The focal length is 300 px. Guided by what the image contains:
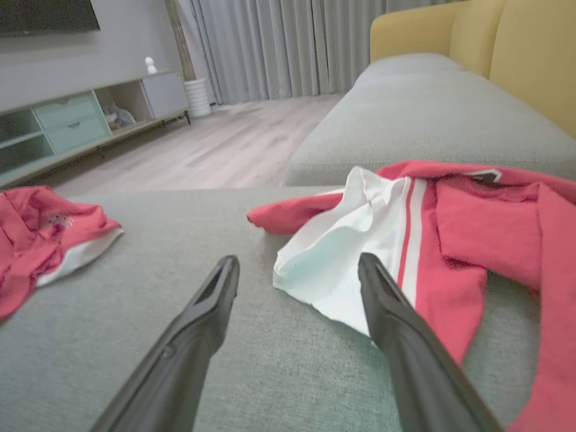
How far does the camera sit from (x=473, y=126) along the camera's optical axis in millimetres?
565

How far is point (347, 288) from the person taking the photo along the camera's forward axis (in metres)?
0.19

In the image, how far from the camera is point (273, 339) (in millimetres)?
177

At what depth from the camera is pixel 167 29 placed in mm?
3136

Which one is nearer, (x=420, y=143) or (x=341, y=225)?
(x=341, y=225)

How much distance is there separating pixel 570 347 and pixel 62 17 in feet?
9.80

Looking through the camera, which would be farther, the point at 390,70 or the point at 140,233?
the point at 390,70

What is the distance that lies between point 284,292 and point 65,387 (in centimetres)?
15.1

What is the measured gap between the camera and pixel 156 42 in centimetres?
300.8

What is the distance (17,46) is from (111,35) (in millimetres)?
808

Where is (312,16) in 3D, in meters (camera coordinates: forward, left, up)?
(3.172, -0.258, 2.048)

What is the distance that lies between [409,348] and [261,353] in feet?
0.41

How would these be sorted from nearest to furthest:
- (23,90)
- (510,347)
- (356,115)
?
1. (510,347)
2. (356,115)
3. (23,90)

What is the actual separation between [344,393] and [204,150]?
211.3 cm

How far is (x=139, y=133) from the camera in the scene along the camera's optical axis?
3005mm

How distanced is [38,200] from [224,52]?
12.490 feet

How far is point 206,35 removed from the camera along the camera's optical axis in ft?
11.72

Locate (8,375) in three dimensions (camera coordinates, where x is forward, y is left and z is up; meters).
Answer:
(0.190, 0.192, -0.109)

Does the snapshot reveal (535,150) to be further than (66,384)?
Yes

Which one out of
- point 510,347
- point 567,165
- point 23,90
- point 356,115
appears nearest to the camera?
point 510,347

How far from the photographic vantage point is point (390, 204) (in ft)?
0.72

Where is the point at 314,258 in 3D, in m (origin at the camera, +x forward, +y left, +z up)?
(0.205, -0.018, -0.030)

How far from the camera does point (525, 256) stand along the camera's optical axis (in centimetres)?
16.4
